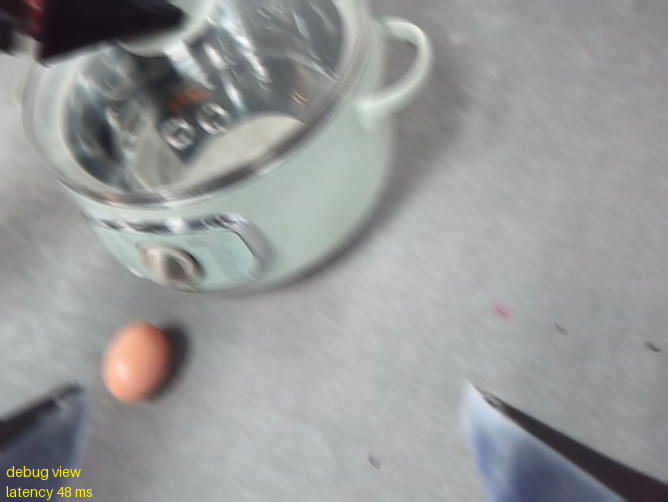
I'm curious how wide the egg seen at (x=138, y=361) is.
~4.3 centimeters

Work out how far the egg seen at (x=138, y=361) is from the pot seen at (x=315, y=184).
~17.8 centimeters

